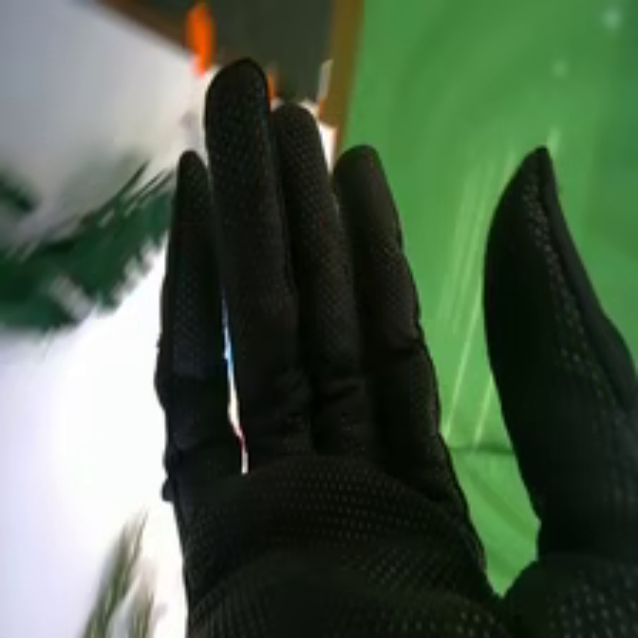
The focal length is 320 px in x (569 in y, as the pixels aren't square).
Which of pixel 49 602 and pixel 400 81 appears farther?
pixel 400 81

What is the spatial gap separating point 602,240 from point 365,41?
94.4 cm

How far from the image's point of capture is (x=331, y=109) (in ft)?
1.344

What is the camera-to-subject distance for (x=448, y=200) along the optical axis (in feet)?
4.069

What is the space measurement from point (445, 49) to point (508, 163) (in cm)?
32.9

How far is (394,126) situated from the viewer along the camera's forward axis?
126.8 centimetres

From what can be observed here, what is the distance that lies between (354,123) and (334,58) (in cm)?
97.6

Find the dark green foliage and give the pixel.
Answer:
(106,249)

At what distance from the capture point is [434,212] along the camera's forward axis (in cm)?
126.0

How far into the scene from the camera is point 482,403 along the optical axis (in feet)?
4.225

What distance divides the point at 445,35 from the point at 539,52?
319 mm

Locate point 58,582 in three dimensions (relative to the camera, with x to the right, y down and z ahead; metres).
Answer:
(-0.143, 0.081, 0.174)

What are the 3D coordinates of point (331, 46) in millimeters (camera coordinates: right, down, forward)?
(11, -177, 374)

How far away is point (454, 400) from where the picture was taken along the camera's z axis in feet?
4.336

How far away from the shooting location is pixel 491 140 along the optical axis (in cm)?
117.7

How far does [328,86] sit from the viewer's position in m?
0.385

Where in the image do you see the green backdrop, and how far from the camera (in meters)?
[457,186], 1.225 meters

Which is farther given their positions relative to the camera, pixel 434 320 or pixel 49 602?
pixel 434 320

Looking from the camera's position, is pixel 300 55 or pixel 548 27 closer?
pixel 300 55
